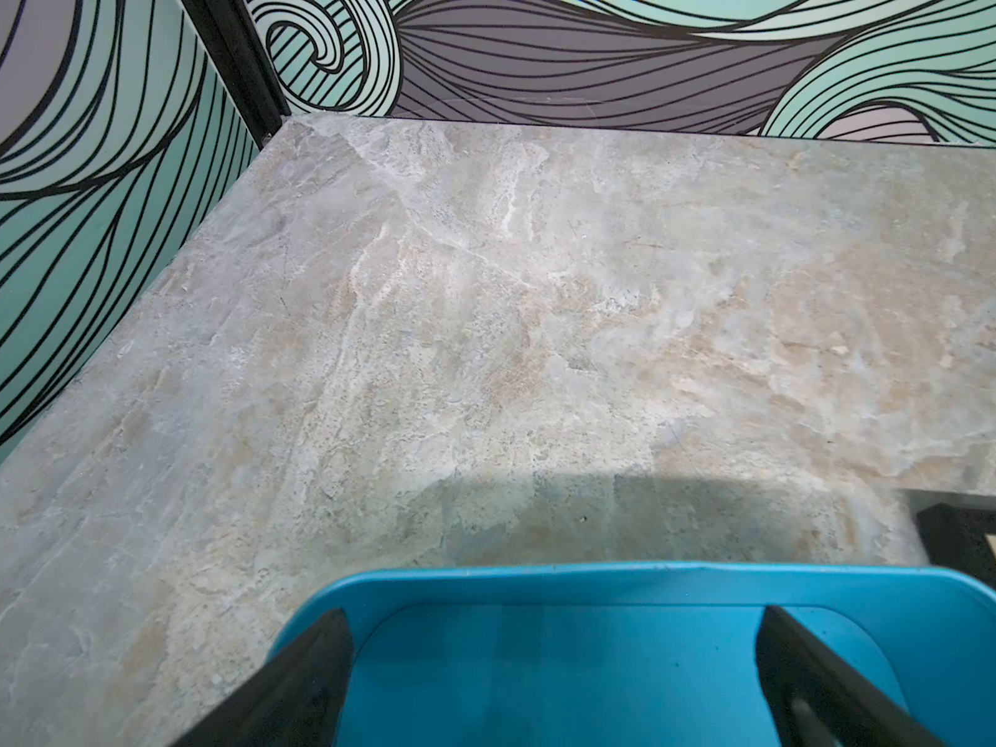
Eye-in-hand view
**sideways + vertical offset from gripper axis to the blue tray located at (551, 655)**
right by 0.1 cm and down by 5.4 cm

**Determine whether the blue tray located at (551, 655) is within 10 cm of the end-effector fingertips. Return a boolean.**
true

